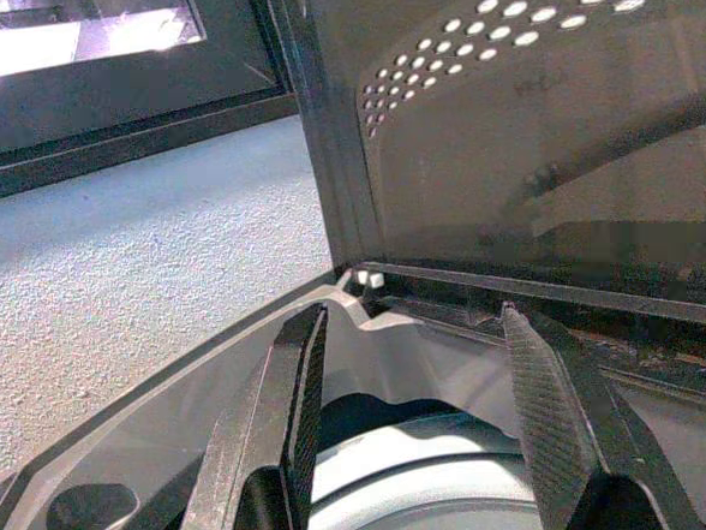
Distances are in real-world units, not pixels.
### How far do you reckon the spot at [214, 249] is from the spot at [37, 246]? Reply in plain English.
I'd say 16.0 centimetres.

### How far is the spot at [144, 346] from where the picture was taken? Reply in plain English.
About 50.4 centimetres from the camera.

### Camera distance of the spot at [37, 246]? Reply in plain English.
It's 44.3 centimetres away.

